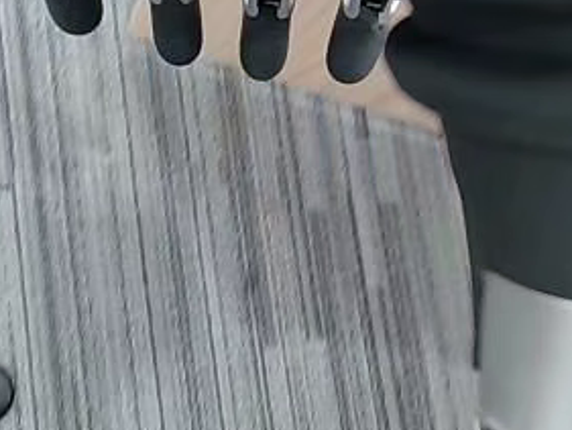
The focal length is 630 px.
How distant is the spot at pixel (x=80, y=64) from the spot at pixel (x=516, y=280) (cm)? 60.7
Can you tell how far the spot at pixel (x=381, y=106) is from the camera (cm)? 71.9
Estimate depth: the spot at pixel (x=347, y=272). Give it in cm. 71.2
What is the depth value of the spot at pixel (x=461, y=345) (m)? 0.764
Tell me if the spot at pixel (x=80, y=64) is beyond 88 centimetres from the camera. nope
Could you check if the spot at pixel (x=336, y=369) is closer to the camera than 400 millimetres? nope
